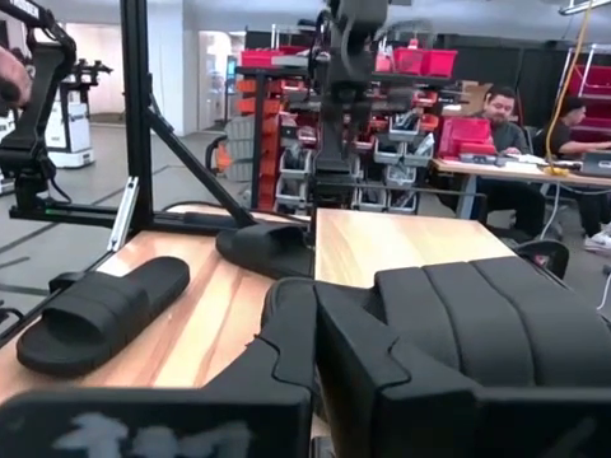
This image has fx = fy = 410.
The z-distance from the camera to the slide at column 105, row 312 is 1.4 feet.
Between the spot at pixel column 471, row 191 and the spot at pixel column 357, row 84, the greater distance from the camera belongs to the spot at pixel column 471, row 191.
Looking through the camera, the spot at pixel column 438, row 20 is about 13.3 feet away.
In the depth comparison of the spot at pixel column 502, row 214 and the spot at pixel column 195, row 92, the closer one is the spot at pixel column 502, row 214.
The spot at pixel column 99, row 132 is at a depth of 15.5 feet.
